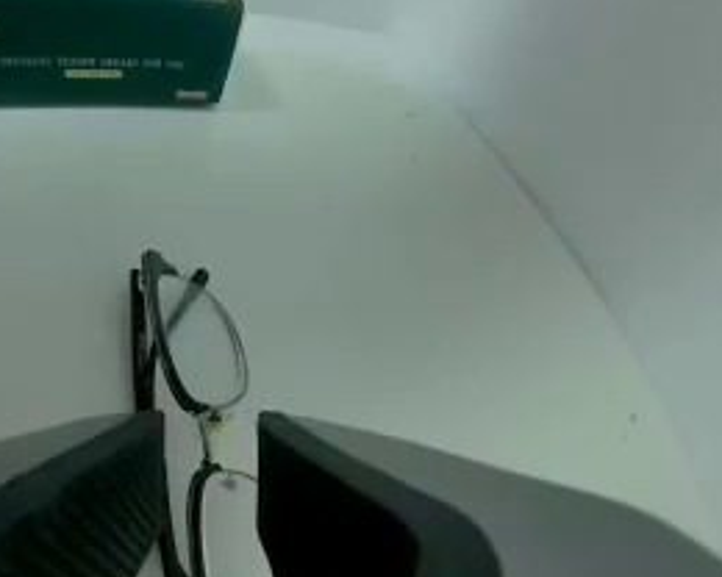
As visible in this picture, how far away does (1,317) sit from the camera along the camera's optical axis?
121 millimetres

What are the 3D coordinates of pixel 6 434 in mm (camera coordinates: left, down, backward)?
(112, 56, -107)

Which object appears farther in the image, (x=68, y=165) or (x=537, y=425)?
(x=537, y=425)

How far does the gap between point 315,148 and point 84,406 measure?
0.204 meters

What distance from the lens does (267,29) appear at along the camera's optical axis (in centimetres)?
34.6

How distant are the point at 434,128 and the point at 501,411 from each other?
0.234m

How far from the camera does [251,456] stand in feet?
0.492

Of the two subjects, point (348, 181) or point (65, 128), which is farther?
point (348, 181)

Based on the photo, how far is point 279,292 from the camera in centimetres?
19.2

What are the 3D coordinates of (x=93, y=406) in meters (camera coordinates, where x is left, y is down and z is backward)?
(0.090, 0.046, -0.128)

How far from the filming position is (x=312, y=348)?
0.609ft

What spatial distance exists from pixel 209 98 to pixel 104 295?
0.150 m

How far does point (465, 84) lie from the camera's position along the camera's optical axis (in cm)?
38.2

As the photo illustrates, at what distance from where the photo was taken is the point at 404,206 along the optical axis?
0.885ft

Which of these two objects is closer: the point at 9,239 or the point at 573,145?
the point at 9,239

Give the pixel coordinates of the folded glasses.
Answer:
(195,334)

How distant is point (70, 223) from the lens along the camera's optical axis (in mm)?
154

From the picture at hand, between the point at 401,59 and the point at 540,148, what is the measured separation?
182mm
